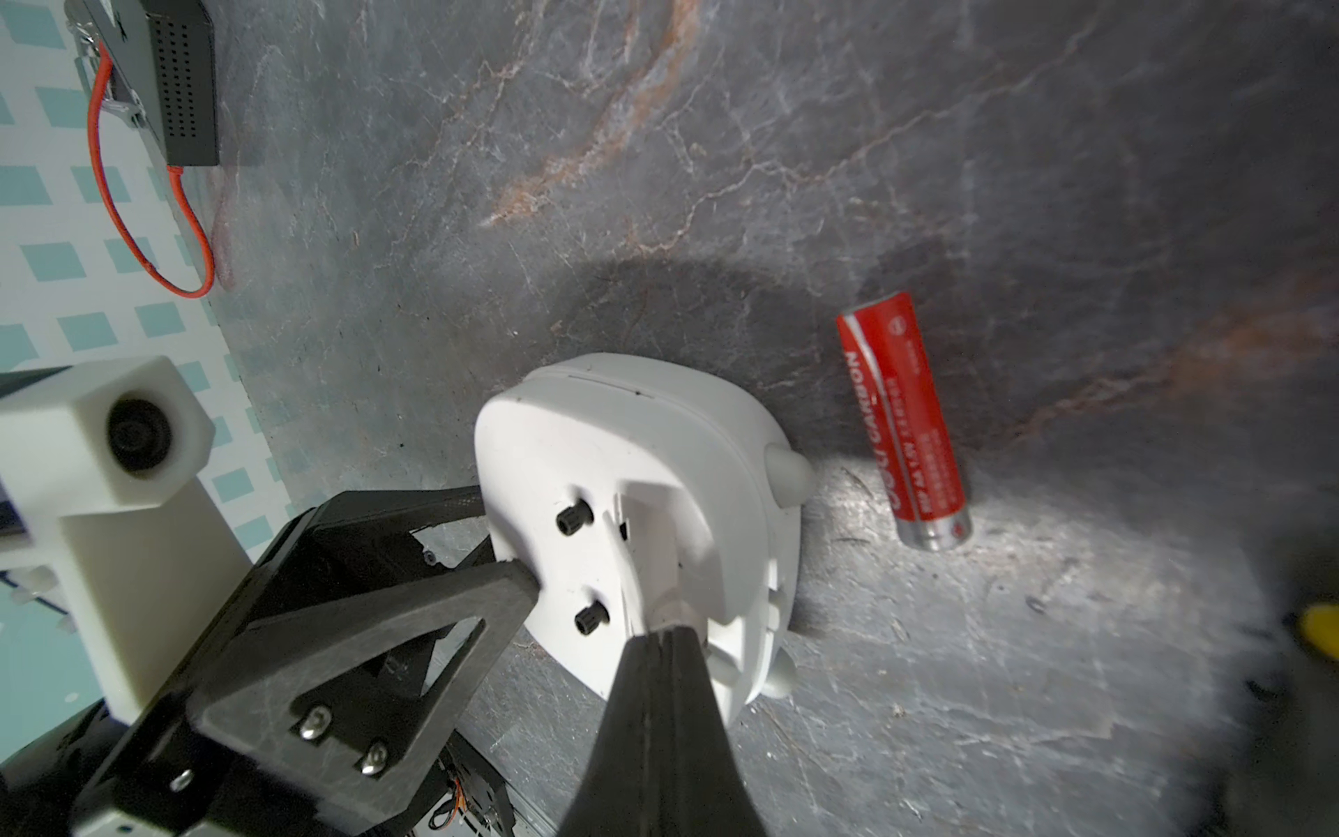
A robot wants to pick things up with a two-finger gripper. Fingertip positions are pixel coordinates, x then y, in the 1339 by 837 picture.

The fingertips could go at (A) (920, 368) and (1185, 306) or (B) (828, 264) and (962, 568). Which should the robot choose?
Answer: B

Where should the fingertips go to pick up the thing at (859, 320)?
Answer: [[826, 428], [1016, 395]]

